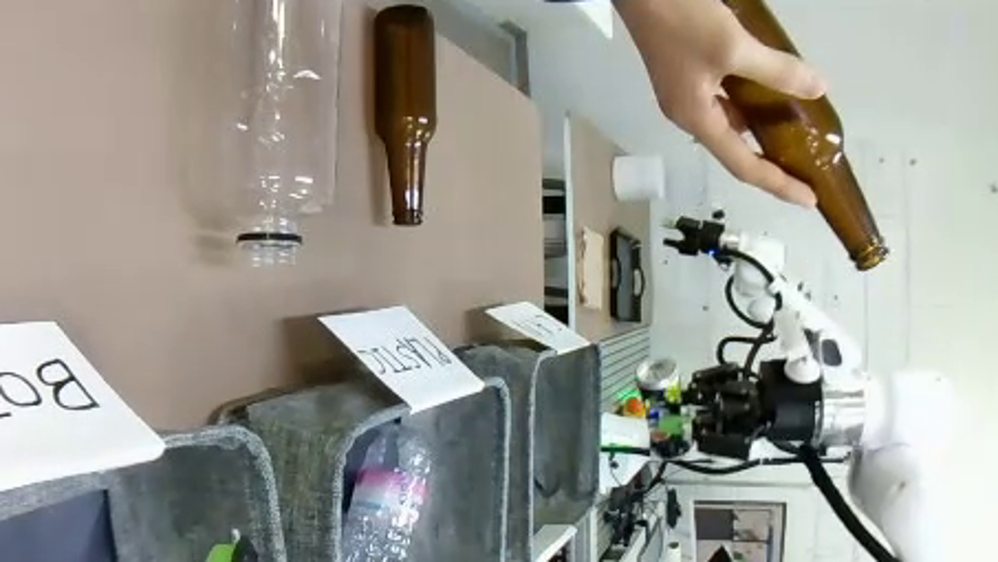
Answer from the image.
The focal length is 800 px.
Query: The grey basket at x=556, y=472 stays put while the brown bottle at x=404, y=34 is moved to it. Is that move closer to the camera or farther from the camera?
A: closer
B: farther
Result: B: farther
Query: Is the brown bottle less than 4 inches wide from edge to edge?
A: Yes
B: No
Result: A: Yes
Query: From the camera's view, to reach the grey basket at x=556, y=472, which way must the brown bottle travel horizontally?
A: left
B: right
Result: B: right
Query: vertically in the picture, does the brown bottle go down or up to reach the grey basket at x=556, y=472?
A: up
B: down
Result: B: down
